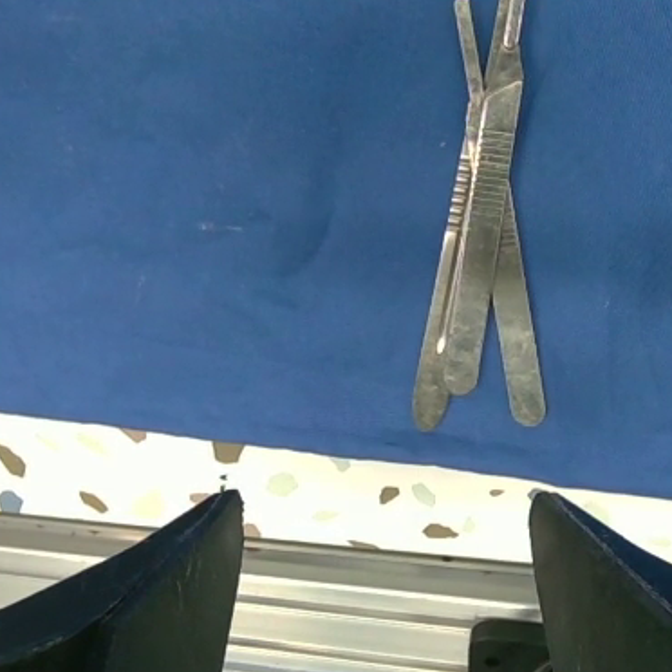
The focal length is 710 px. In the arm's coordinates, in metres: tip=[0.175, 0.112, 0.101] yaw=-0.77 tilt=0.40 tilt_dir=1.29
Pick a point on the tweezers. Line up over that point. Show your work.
Tweezers: at (479, 264)
Spot straight below the gripper: (442, 341)
Gap right in the picture ≈ 0.011 m
Gap up in the picture ≈ 0.026 m
Picture right, in the arm's axes = (cos(yaw), sin(yaw)) = (cos(-0.77), sin(-0.77)) = (0.718, -0.696)
Picture up, in the arm's axes = (-sin(yaw), cos(yaw)) = (0.696, 0.718)
Move = gap right × picture right + gap up × picture up = 0.011 × (0.718, -0.696) + 0.026 × (0.696, 0.718) = (0.026, 0.011) m
Goal = tip + move = (0.175, 0.112) + (0.026, 0.011) = (0.201, 0.123) m
Length of the move = √(0.026² + 0.011²) = 0.028 m
Lined up to begin with (within 0.02 m)? 0.028 ≥ 0.02, so no
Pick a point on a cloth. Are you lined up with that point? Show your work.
Cloth: at (190, 174)
Spot straight below the gripper: (442, 341)
Gap right in the picture ≈ -0.075 m
Gap up in the picture ≈ 0.049 m
Picture right, in the arm's axes = (cos(yaw), sin(yaw)) = (cos(-0.77), sin(-0.77)) = (0.718, -0.696)
Picture up, in the arm's axes = (-sin(yaw), cos(yaw)) = (0.696, 0.718)
Move = gap right × picture right + gap up × picture up = -0.075 × (0.718, -0.696) + 0.049 × (0.696, 0.718) = (-0.020, 0.087) m
Goal = tip + move = (0.175, 0.112) + (-0.020, 0.087) = (0.155, 0.199) m
Length of the move = √((-0.020)² + 0.087²) = 0.089 m
Lined up (within 0.02 m)? 0.089 ≥ 0.02, so no
